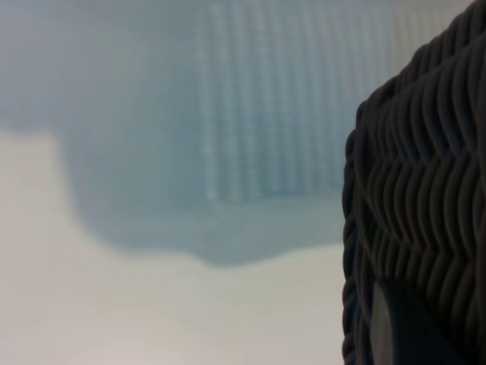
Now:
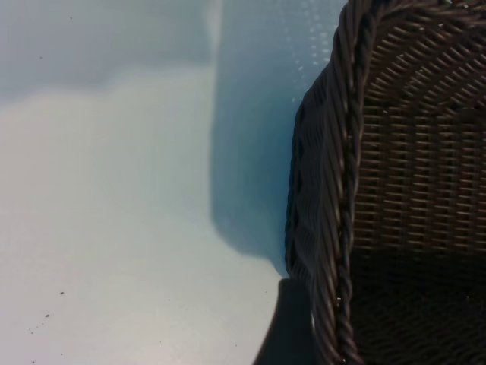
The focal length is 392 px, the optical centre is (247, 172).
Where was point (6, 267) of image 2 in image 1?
out of view
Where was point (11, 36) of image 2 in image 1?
out of view
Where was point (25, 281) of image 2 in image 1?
out of view
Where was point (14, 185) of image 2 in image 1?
out of view
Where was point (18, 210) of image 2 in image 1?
out of view
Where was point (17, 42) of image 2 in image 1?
out of view
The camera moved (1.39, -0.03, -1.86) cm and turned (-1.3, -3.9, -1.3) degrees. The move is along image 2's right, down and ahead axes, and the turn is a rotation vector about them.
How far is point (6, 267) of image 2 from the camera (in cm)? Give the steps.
Match in image 1: out of view, so can't triangulate
Depth ~ 21.9 cm
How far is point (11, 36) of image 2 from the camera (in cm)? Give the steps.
Match in image 1: out of view, so can't triangulate
Depth ~ 22.1 cm
